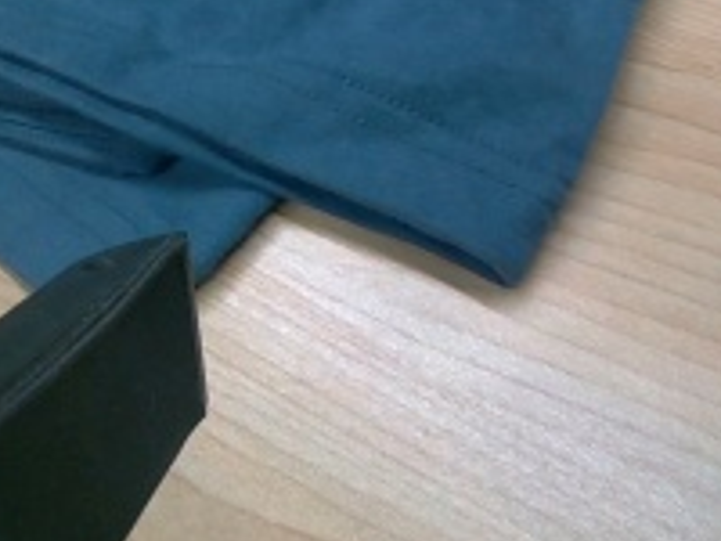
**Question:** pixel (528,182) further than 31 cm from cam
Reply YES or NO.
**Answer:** NO

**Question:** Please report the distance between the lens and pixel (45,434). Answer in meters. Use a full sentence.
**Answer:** In this image, the depth of pixel (45,434) is roughly 0.070 m.

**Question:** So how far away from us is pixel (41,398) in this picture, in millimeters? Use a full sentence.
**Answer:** Pixel (41,398) sits 70 mm from the camera.

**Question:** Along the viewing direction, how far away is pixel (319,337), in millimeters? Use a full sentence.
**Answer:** The depth of pixel (319,337) is 152 mm.

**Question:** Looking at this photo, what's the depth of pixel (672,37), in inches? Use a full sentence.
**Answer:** Along the camera's viewing axis, pixel (672,37) is 6.6 in out.

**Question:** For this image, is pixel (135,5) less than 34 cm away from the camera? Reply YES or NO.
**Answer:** YES

